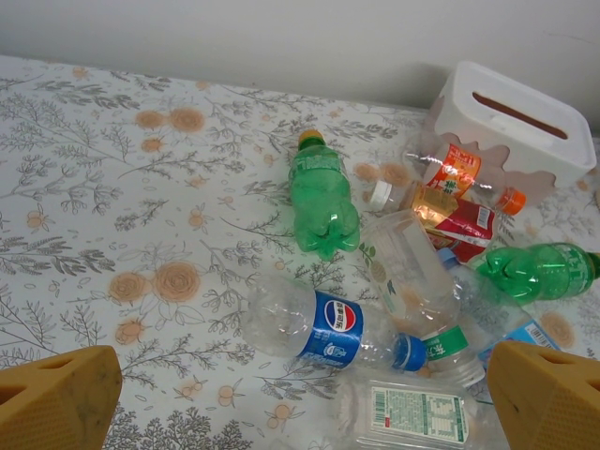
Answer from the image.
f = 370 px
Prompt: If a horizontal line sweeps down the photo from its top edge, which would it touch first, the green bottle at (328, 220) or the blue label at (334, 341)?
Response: the green bottle

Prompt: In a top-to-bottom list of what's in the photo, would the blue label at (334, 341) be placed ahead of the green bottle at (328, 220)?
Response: no

